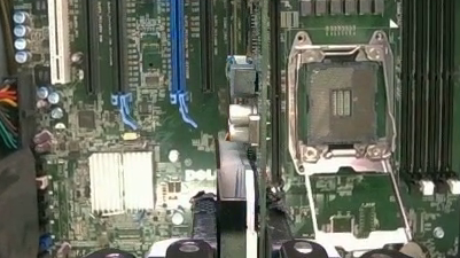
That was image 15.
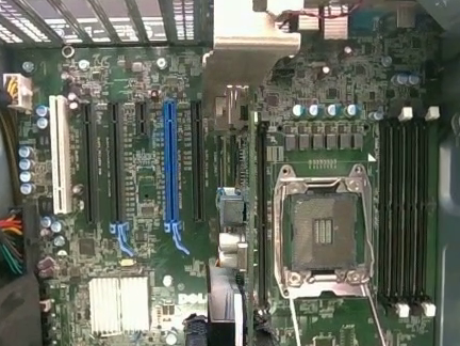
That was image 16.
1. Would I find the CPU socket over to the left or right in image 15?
right
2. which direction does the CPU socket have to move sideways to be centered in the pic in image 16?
left
